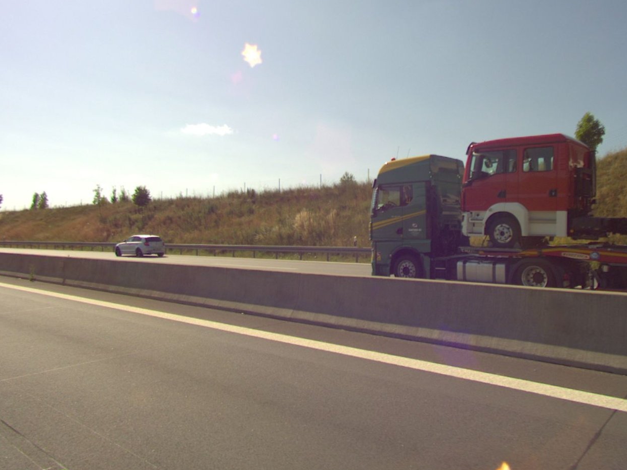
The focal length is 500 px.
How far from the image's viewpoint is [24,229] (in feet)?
230

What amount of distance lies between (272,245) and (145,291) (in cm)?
2408

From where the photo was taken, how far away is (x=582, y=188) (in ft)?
36.7

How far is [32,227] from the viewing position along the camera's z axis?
230 feet

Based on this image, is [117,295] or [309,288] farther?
[117,295]

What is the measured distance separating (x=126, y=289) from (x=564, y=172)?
10566 millimetres

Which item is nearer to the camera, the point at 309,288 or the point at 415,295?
the point at 415,295

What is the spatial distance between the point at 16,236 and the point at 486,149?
235ft

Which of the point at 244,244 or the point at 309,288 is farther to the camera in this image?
the point at 244,244

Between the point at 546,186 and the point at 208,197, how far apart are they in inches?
1757

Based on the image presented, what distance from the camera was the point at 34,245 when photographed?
177 ft

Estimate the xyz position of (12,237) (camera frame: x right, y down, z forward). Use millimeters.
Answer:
(-40739, 346, 69971)

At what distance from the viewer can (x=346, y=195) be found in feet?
126

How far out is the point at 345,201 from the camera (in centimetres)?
3775

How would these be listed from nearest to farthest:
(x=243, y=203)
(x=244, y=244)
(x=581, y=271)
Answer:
(x=581, y=271)
(x=244, y=244)
(x=243, y=203)

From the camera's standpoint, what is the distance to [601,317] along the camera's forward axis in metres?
5.29

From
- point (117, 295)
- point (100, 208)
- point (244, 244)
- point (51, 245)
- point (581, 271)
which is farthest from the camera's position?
point (100, 208)

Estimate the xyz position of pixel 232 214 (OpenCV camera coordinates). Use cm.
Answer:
(-701, -180, 4428)

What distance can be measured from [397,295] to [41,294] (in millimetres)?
9385

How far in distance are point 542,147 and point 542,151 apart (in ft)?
0.37

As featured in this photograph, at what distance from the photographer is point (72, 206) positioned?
7508 centimetres

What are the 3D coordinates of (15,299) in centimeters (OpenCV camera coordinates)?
(-671, 140, 1164)

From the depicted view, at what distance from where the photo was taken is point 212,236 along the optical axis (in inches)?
1641
